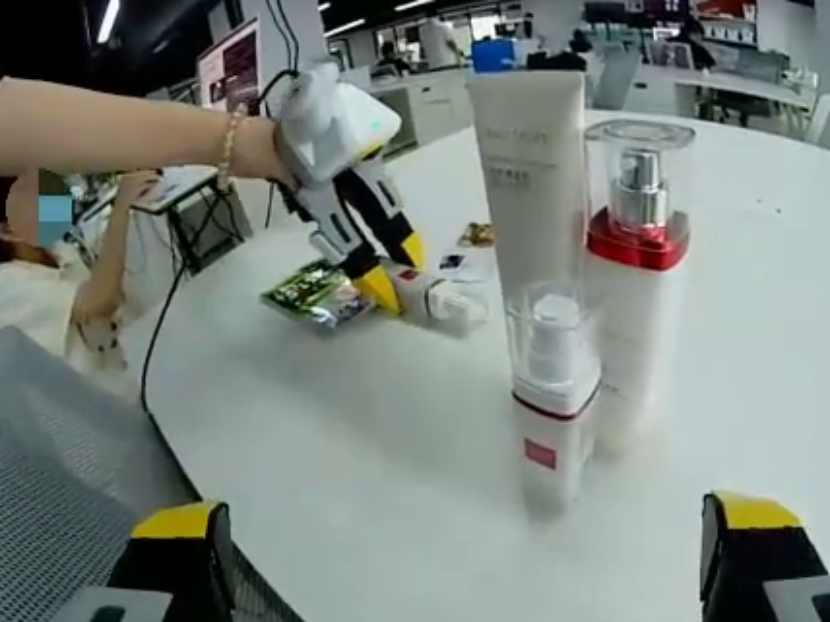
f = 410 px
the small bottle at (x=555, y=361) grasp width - 3.0 cm
